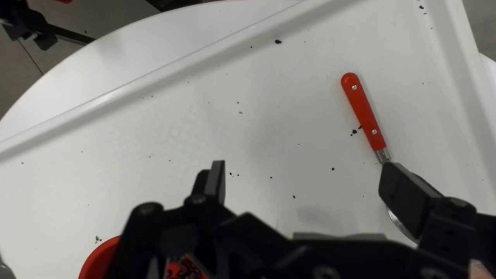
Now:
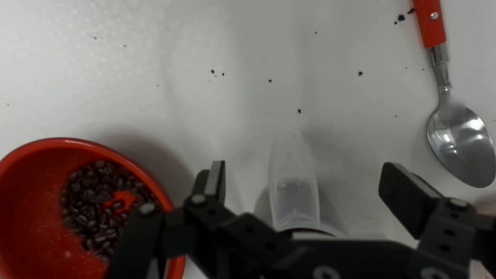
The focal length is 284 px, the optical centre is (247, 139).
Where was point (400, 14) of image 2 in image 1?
[353, 129]
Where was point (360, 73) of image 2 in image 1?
[332, 168]
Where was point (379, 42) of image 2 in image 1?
[342, 147]
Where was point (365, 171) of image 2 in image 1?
[347, 236]
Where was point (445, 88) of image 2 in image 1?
hidden
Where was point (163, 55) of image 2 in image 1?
[196, 165]
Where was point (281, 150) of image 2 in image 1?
[284, 225]
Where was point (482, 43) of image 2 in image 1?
[412, 143]
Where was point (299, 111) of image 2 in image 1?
[293, 196]
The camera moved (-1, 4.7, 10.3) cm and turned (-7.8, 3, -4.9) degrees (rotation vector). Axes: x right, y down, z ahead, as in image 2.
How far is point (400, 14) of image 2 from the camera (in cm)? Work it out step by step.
Same point in image 1: (353, 129)
Lens distortion: small
With the camera's turn undone = (353, 129) rotated by (7.8, -3, 4.9) degrees = (340, 99)
Parallax in y = 99 - 14 = 85 px
Pixels from centre = 99 - 139 = -40 px
Depth = (focal length * move down - pixels from centre * move ahead) / parallax = (284 * 4.7 - (-40) * 10.3) / 85 = (1334.8 - (-412)) / 85 = 1746.8 / 85 = 20.6 cm
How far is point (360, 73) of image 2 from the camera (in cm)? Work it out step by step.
Same point in image 1: (332, 168)
Lens distortion: small
With the camera's turn undone = (332, 168) rotated by (7.8, -3, 4.9) degrees = (314, 136)
Parallax in y = 136 - 73 = 63 px
Pixels from centre = 136 - 139 = -3 px
Depth = (focal length * move down - pixels from centre * move ahead) / parallax = (284 * 4.7 - (-3) * 10.3) / 63 = (1334.8 - (-30.9)) / 63 = 1365.7 / 63 = 21.7 cm
